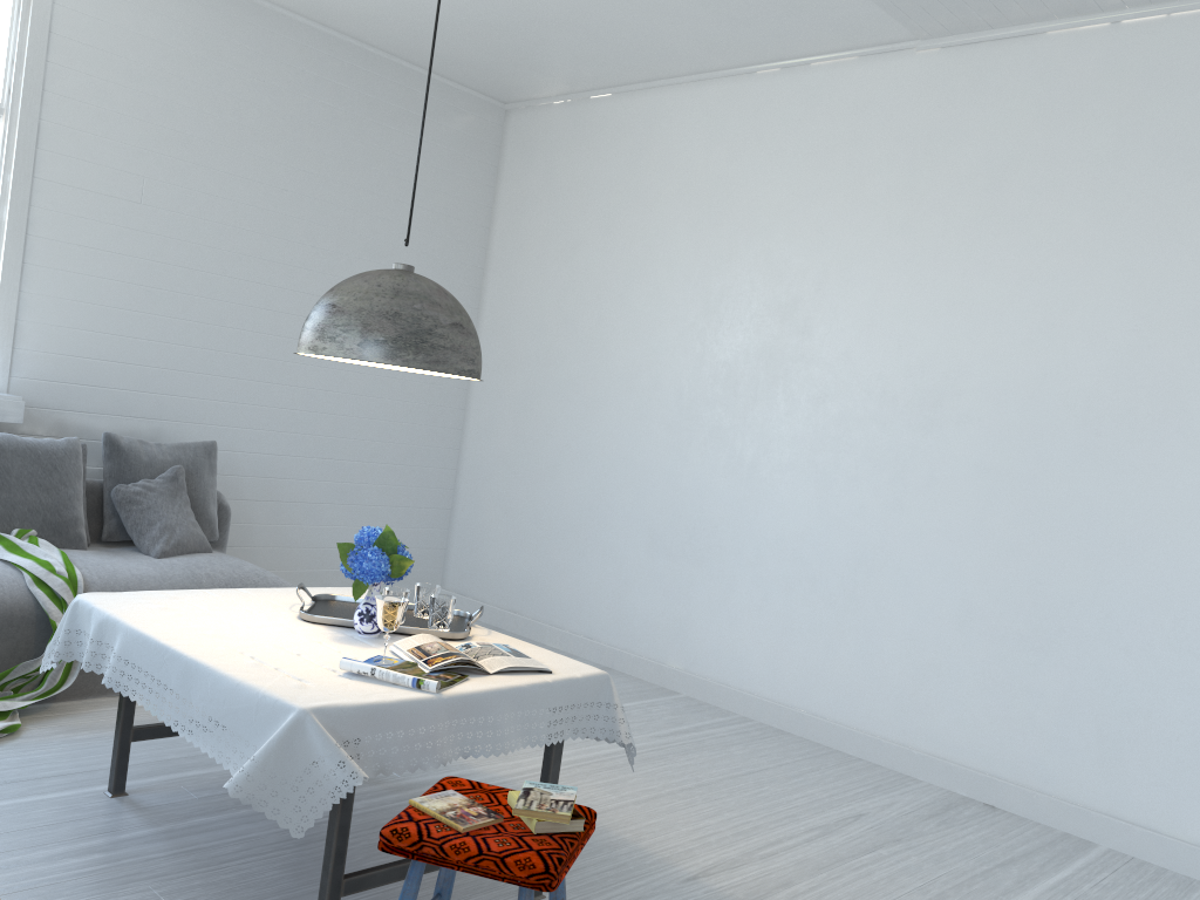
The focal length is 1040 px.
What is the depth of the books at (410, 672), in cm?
296.7
